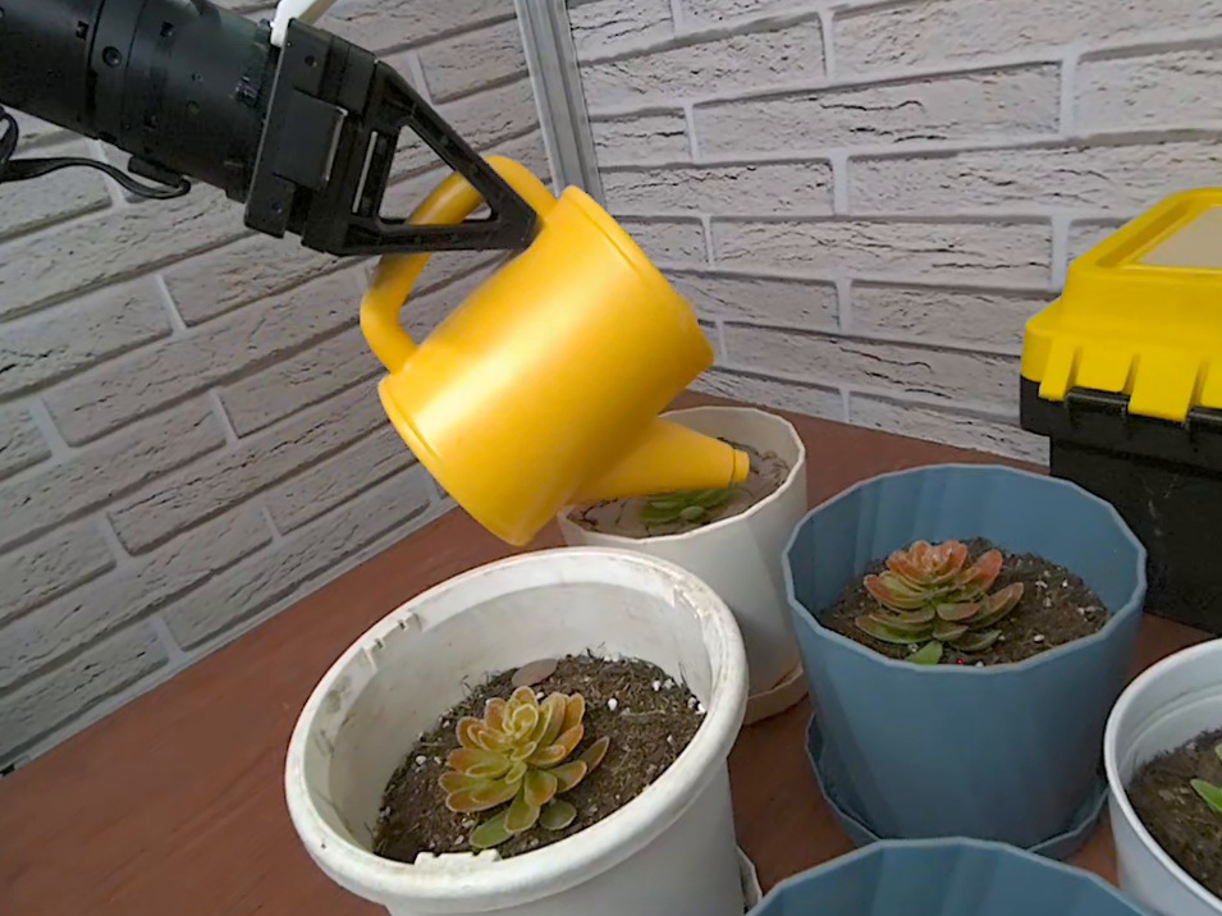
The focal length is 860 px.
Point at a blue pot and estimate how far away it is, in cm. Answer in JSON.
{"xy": [971, 750], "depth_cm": 31.7}
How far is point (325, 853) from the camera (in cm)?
26.6
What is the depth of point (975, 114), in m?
0.594
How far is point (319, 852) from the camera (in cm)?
26.8
